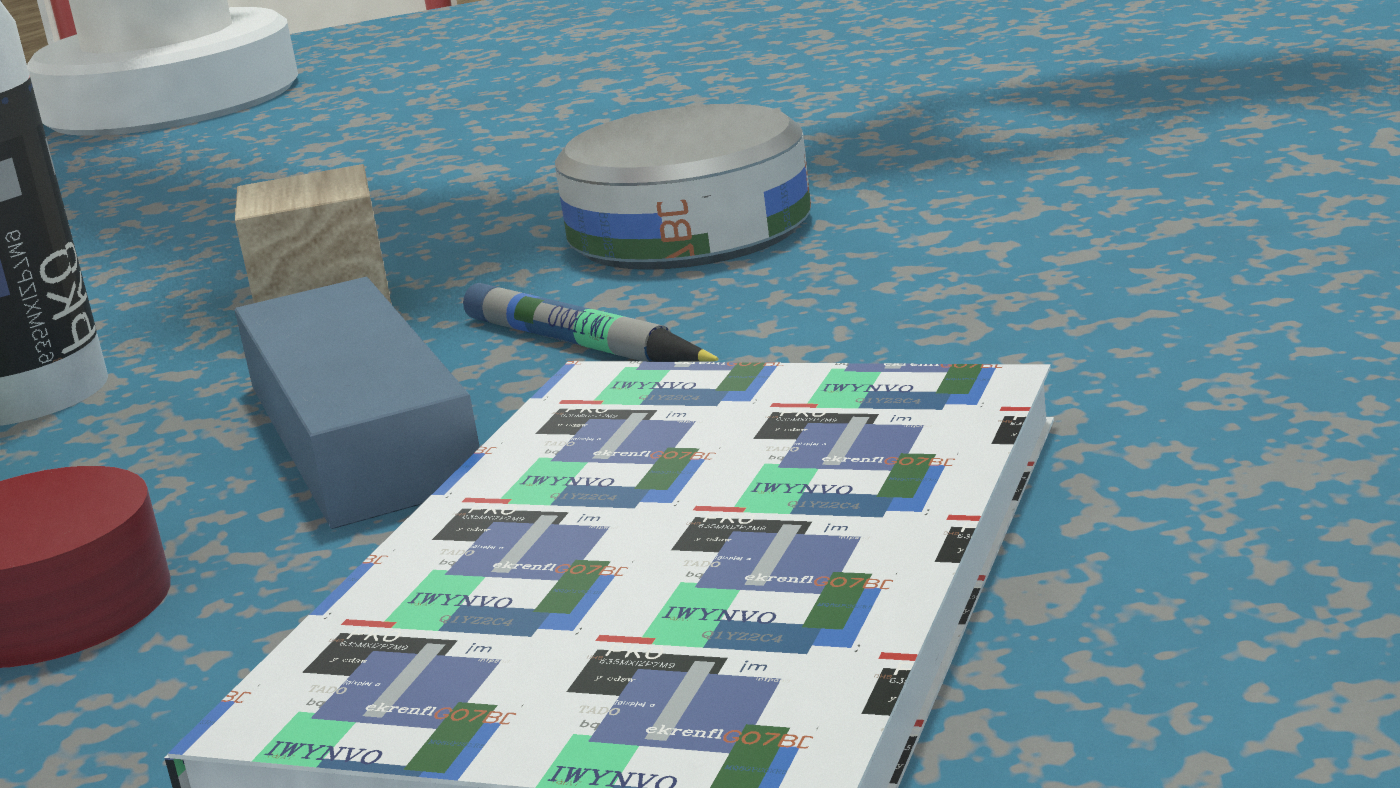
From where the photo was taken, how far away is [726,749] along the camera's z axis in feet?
1.11

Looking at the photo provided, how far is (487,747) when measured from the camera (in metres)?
0.35

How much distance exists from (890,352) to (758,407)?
7.7 centimetres

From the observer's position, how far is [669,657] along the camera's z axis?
0.37 meters

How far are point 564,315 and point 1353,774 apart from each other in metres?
0.30

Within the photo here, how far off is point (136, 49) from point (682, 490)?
606 mm

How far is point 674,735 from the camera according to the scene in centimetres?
34.4

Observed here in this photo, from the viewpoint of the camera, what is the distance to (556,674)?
370 millimetres

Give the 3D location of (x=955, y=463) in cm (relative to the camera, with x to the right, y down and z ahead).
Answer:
(5.7, 1.6, 43.4)

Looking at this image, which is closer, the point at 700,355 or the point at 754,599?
the point at 754,599

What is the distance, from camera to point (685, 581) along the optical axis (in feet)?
1.31

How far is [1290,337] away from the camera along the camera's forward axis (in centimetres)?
51.6

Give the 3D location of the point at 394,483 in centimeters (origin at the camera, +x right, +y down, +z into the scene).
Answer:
(-7.6, 2.2, 48.3)

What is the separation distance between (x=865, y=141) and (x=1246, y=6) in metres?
0.24

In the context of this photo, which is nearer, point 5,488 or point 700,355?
point 5,488

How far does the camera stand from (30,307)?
1.883ft

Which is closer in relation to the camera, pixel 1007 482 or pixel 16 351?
pixel 1007 482
